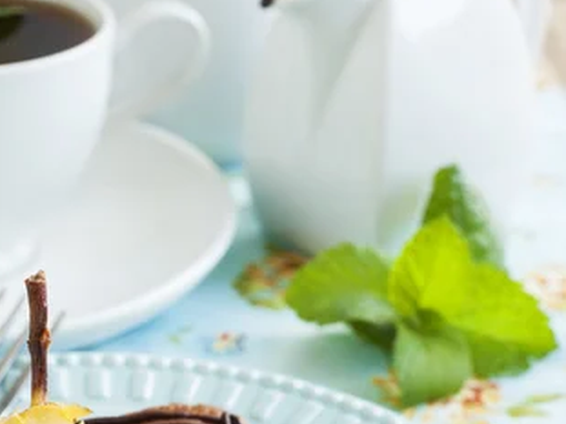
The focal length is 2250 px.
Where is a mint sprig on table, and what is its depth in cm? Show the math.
Pixel: (432, 299)
Edges: (301, 270), (550, 326)
Size in the image = sqrt((550 - 301)^2 + (326 - 270)^2) = 255 px
True size: about 7.1 cm
Distance from the camera = focal length * true size / size in the image = 2250 * 7.1 / 255 = 62.6 cm
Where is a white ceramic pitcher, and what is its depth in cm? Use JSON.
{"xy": [392, 88], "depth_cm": 65.1}
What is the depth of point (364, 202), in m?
0.665
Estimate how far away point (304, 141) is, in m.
0.672
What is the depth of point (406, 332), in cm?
62.8
